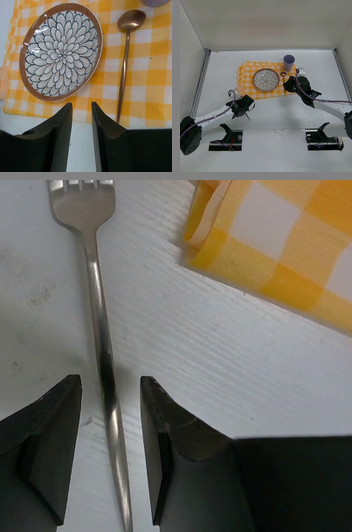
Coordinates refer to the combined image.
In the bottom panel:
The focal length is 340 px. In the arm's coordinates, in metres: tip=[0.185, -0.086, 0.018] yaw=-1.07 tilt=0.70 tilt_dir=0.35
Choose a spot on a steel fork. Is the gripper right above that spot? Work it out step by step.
Steel fork: pixel (83, 203)
Going straight down, the gripper lands at: (113, 378)
Offset right in the image ≈ -0.011 m
Offset up in the image ≈ 0.076 m
Image right, in the arm's axes = (cos(yaw), sin(yaw)) = (cos(-1.07), sin(-1.07)) = (0.480, -0.877)
Image up, in the arm's axes = (-sin(yaw), cos(yaw)) = (0.877, 0.480)
Move = offset right * image right + offset up * image up = -0.011 * (0.480, -0.877) + 0.076 * (0.877, 0.480) = (0.061, 0.046) m
Goal = tip + move = (0.185, -0.086) + (0.061, 0.046) = (0.246, -0.040) m
Distance to move = sqrt(0.061^2 + 0.046^2) = 0.076 m
Lined up (within 0.02 m)? 0.076 >= 0.02, so no
